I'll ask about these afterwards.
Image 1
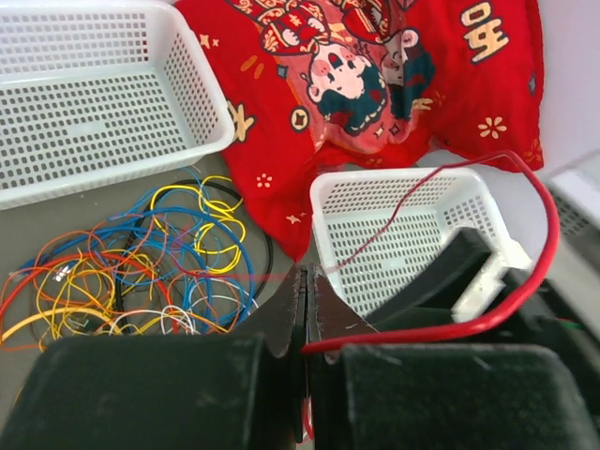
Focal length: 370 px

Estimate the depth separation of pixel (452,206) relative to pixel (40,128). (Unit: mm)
188
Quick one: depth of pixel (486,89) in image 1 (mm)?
560
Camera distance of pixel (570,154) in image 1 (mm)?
598
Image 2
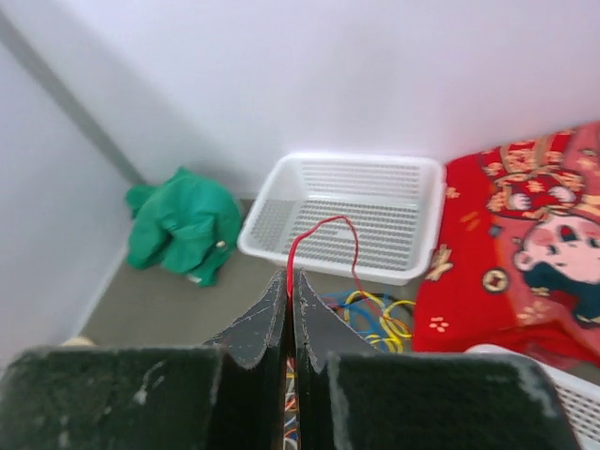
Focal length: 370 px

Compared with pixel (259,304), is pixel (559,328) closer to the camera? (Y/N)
N.
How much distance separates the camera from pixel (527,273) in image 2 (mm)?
487
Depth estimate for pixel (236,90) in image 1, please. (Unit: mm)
535
